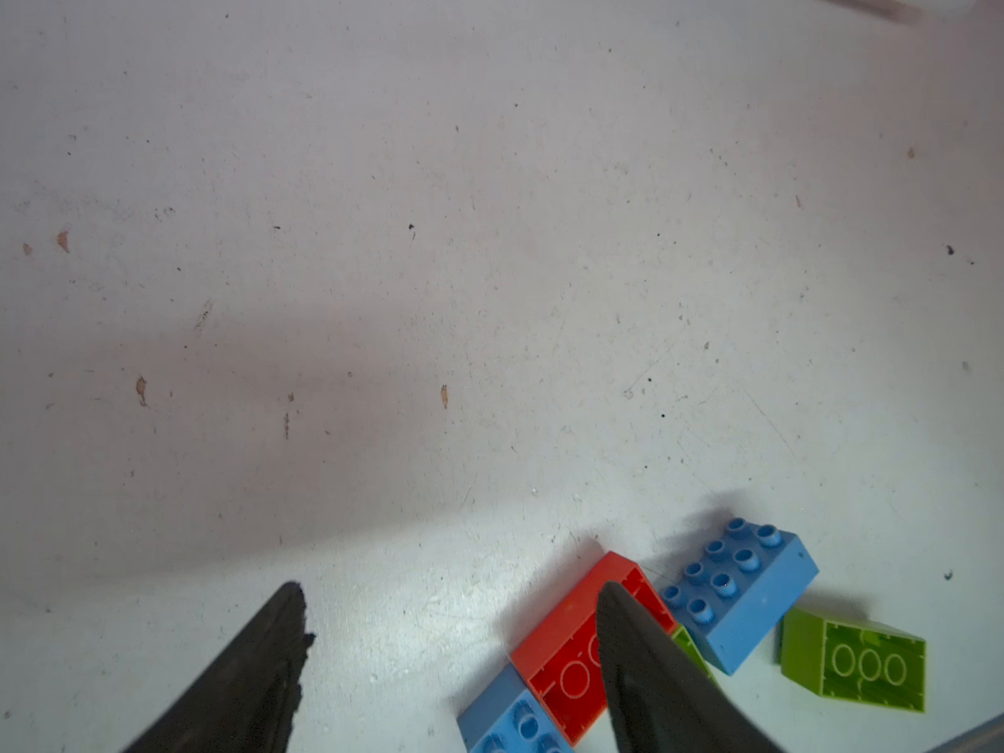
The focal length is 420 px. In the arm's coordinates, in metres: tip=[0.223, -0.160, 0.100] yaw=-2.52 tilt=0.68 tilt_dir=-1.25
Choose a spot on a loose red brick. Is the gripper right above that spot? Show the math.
Loose red brick: pixel (555, 658)
Going straight down, the gripper lands at: (397, 534)
Error right in the picture ≈ 0.063 m
Error up in the picture ≈ -0.045 m
Picture right, in the arm's axes = (cos(yaw), sin(yaw)) = (cos(-2.52), sin(-2.52)) = (-0.813, -0.582)
Picture up, in the arm's axes = (-sin(yaw), cos(yaw)) = (0.582, -0.813)
Move = error right · picture right + error up · picture up = 0.063 · (-0.813, -0.582) + (-0.045) · (0.582, -0.813) = (-0.077, 0.000) m
Goal = tip + move = (0.223, -0.160) + (-0.077, 0.000) = (0.146, -0.160) m
Distance to move = √((-0.077)² + 0.000²) = 0.077 m
Lined up (within 0.02 m)? 0.077 ≥ 0.02, so no
